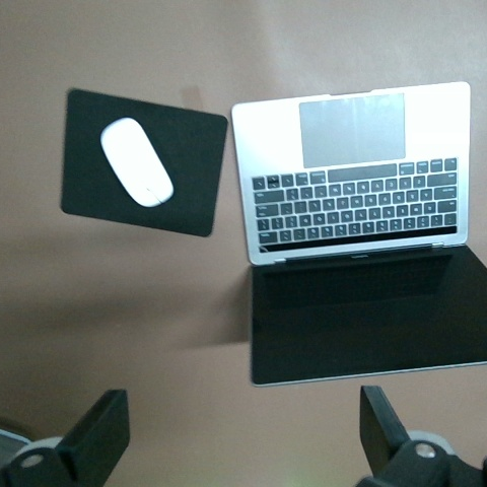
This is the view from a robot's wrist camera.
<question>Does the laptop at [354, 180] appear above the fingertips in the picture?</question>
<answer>Yes.</answer>
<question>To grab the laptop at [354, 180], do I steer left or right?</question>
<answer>Right.</answer>
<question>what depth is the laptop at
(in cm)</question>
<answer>About 52.0cm.</answer>
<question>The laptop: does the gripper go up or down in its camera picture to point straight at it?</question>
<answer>Up.</answer>
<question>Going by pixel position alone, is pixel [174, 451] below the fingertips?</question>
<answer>Yes.</answer>
